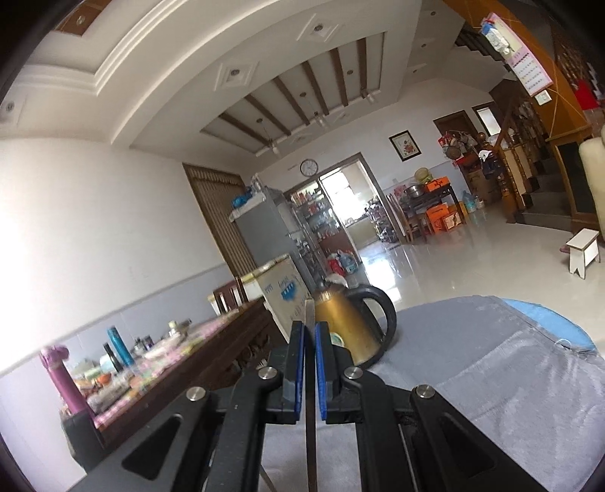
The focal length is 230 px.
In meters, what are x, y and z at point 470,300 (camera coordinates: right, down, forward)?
(0.430, 0.089, 0.494)

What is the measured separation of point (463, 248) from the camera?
2.419 metres

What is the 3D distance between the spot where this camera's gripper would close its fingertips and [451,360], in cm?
39.1

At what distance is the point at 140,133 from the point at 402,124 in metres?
4.454

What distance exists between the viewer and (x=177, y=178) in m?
2.317

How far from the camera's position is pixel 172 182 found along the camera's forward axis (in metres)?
2.204

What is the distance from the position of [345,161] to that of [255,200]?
2.254m

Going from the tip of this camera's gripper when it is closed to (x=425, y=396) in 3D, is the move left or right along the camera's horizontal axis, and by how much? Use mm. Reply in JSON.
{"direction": "right", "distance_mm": 40}

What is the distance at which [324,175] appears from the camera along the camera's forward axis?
14.457 feet

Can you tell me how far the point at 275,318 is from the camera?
5.974 ft

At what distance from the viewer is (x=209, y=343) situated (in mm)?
653

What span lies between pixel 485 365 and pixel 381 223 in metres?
4.723

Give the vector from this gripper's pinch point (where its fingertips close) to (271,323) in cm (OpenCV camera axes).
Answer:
(-16.1, 22.3, 90.6)

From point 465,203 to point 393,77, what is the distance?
271.6 cm

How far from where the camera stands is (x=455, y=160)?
11.989 ft

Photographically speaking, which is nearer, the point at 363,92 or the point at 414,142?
the point at 363,92

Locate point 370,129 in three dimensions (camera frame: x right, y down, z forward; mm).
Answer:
(1274, -2722, 3920)

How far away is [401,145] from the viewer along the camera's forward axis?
387.6 cm

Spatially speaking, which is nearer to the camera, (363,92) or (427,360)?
(427,360)

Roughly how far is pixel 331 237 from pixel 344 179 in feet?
4.151

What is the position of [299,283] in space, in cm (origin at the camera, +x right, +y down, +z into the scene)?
(-8.0, 19.1, 265.6)

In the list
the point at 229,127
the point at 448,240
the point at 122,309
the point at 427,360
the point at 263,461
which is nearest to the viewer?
the point at 263,461

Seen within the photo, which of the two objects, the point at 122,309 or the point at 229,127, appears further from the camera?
the point at 229,127

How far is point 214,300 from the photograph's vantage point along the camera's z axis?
1.853m

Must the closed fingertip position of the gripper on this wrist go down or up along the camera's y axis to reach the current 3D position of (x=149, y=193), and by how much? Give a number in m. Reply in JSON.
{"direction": "up", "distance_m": 0.755}

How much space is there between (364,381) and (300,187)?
15.522 ft

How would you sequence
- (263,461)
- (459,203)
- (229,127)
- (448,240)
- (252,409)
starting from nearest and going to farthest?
(252,409) → (263,461) → (229,127) → (448,240) → (459,203)
